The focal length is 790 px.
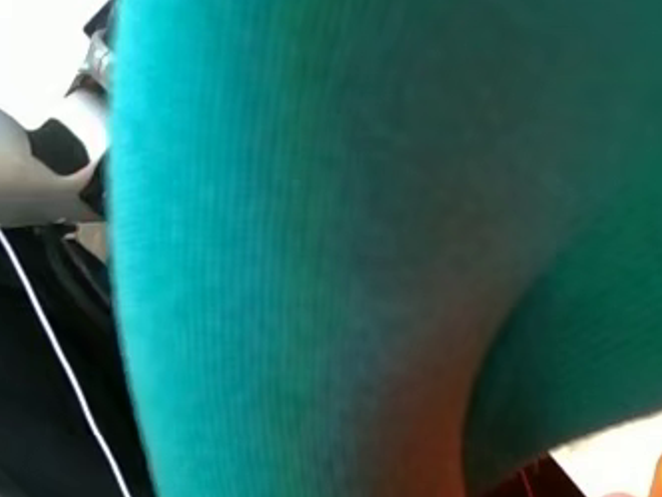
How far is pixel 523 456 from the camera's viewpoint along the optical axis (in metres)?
0.06

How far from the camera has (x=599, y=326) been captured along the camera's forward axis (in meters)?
0.06

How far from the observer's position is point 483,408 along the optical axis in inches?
2.31

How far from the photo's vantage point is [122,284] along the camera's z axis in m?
0.05

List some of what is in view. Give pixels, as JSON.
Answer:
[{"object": "teal strap", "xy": [322, 258]}]

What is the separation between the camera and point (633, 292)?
2.30 inches

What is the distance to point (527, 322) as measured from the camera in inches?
2.30

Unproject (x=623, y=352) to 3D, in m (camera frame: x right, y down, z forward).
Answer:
(0.022, 0.008, 0.060)

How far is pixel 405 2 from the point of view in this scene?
49 millimetres

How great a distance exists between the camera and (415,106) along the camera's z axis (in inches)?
2.02
